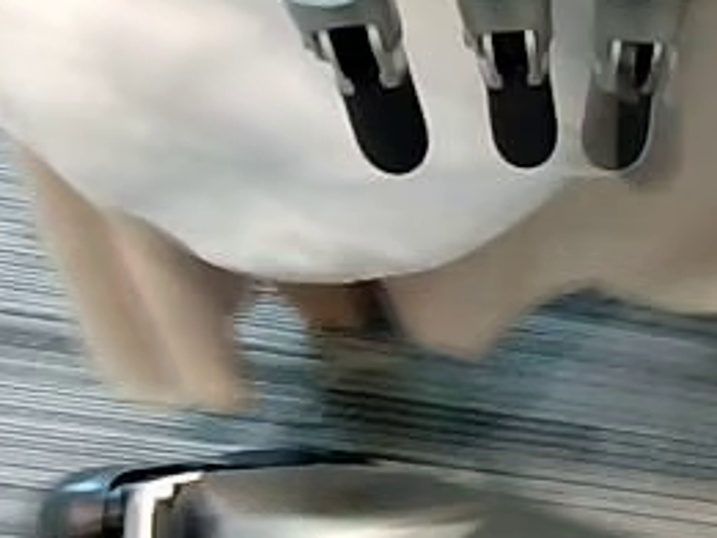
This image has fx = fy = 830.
For the log: distance between the white duvet seen at (100, 15) and pixel (498, 119)? Measure in metres. Digits only.
0.103
Is pixel (635, 152) at less than 0.1 meters from the camera?
No.
Guess how far the white duvet seen at (100, 15) is from the lens. Measure in metres. Digits only.
0.220
how far apart pixel (388, 37) and pixel (61, 328)
Measure in metres. Digits only.
0.479
For this image, is pixel (402, 160) less than 0.08 meters away from the camera?
No.
Pixel (515, 377) is how far from the camera? Measure in metres. Digits only.
0.552
